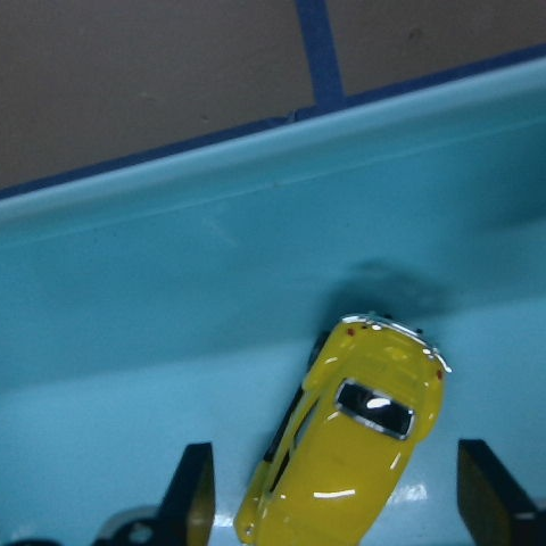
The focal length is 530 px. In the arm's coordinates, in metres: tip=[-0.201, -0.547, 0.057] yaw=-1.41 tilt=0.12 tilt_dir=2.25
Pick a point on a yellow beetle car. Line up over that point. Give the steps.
Yellow beetle car: pixel (366, 404)
Where the gripper would land: (335, 437)
Gap right in the picture ≈ 0.011 m
Gap up in the picture ≈ 0.010 m
Picture right, in the arm's axes = (cos(yaw), sin(yaw)) = (cos(-1.41), sin(-1.41)) = (0.160, -0.987)
Picture up, in the arm's axes = (-sin(yaw), cos(yaw)) = (0.987, 0.160)
Move = gap right × picture right + gap up × picture up = 0.011 × (0.160, -0.987) + 0.010 × (0.987, 0.160) = (0.012, -0.009) m
New position = tip + move = (-0.201, -0.547) + (0.012, -0.009) = (-0.189, -0.556) m
Distance to move = √(0.012² + (-0.009)²) = 0.015 m
Lined up already (within 0.02 m)? 0.015 < 0.02, so yes
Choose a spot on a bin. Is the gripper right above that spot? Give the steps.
Bin: pixel (131, 313)
Where the gripper would land: (335, 437)
Gap right in the picture ≈ -0.083 m
Gap up in the picture ≈ 0.033 m
Picture right, in the arm's axes = (cos(yaw), sin(yaw)) = (cos(-1.41), sin(-1.41)) = (0.160, -0.987)
Picture up, in the arm's axes = (-sin(yaw), cos(yaw)) = (0.987, 0.160)
Move = gap right × picture right + gap up × picture up = -0.083 × (0.160, -0.987) + 0.033 × (0.987, 0.160) = (0.019, 0.087) m
New position = tip + move = (-0.201, -0.547) + (0.019, 0.087) = (-0.182, -0.460) m
Distance to move = √(0.019² + 0.087²) = 0.089 m
Lined up (within 0.02 m)? 0.089 ≥ 0.02, so no
